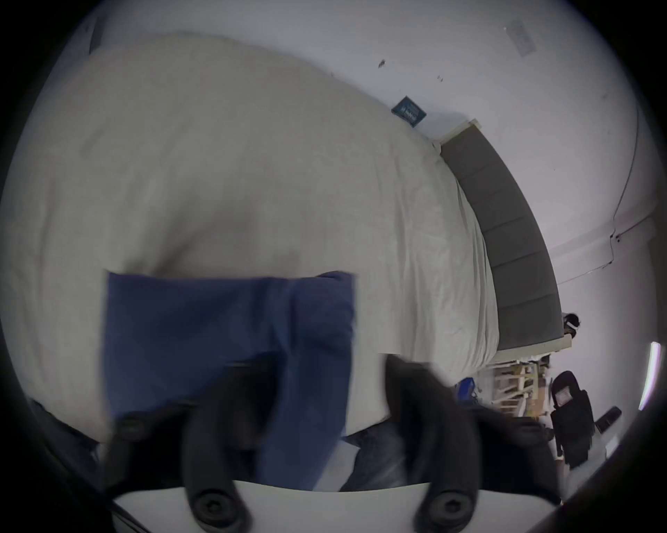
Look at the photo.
Question: Say how far the point at (494, 200) is from the point at (297, 268).
(A) 35.6 cm
(B) 88.3 cm
(C) 22.6 cm
(D) 56.0 cm
Answer: B

Question: From this vantage point, how far off is the point at (290, 206)?
(A) 25.3 cm
(B) 40.4 cm
(C) 15.8 cm
(D) 64.7 cm
Answer: A

Question: Work out how far the point at (297, 268) is from the camera's viewpoint.
(A) 12.3 cm
(B) 23.5 cm
Answer: B

Question: Quick one: depth of the point at (319, 241)?
(A) 13.2 cm
(B) 6.6 cm
(C) 52.5 cm
(D) 26.4 cm
Answer: D

Question: Range to the point at (364, 286)?
(A) 17.9 cm
(B) 11.2 cm
(C) 28.8 cm
Answer: C

Question: How much more remote from the camera is the point at (322, 95) than the point at (310, 189)?
(A) 26.1 cm
(B) 14.3 cm
Answer: B

